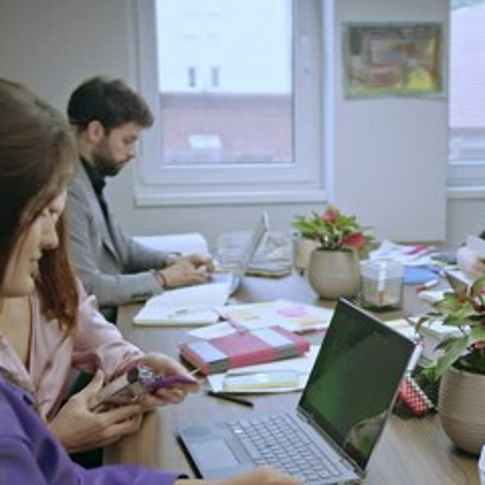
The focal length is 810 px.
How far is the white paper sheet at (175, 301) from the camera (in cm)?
212.9
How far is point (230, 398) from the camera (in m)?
1.468
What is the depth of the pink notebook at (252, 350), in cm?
166.9
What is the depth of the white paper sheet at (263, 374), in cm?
162.6
